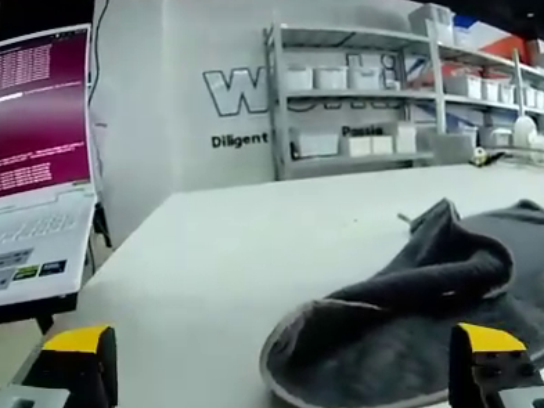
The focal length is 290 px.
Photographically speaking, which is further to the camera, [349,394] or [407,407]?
[349,394]

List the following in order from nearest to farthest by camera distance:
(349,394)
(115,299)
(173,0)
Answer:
(349,394)
(115,299)
(173,0)

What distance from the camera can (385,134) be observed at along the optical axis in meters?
2.837

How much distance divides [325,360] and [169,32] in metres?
2.977

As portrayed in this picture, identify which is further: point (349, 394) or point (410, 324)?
point (410, 324)

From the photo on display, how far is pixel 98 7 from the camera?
200.1 centimetres

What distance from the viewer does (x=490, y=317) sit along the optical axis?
0.202 m

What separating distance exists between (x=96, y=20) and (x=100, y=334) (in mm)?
3139

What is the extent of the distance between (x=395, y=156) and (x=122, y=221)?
2589 mm

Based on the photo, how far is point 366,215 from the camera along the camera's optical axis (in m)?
0.596

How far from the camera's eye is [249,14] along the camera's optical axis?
248.0 centimetres

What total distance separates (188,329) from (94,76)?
2.765m

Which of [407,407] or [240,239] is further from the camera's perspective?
[240,239]

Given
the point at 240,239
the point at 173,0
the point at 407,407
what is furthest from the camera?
the point at 173,0

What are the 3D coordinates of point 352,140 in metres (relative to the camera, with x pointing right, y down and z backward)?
(0.712, -0.567, -2.503)

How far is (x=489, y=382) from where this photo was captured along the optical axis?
58mm

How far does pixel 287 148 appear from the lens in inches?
86.45

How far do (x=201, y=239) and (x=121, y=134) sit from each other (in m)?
2.270

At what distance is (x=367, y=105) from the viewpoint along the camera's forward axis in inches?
112.50

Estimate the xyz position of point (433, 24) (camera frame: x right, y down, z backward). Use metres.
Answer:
(1.619, -1.822, -2.219)

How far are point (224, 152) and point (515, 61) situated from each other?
3789 millimetres

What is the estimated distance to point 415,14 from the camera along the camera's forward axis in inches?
95.45

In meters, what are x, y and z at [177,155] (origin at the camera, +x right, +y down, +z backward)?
(-0.877, -0.449, -2.612)
